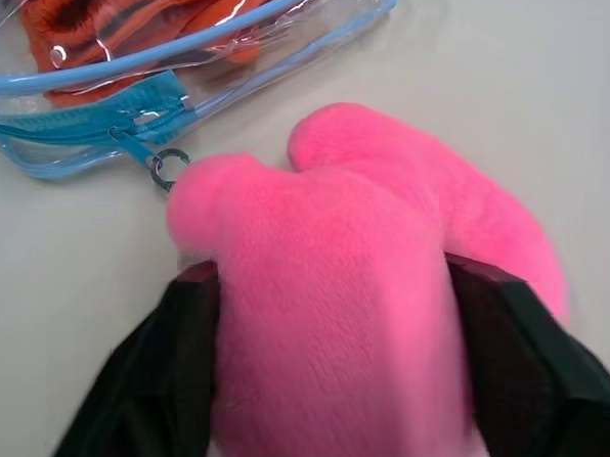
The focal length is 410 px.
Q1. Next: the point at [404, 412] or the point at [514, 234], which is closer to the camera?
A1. point at [404, 412]

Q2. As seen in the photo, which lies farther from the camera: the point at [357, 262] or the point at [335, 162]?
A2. point at [335, 162]

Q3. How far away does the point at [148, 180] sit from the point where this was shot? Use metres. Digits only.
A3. 0.147

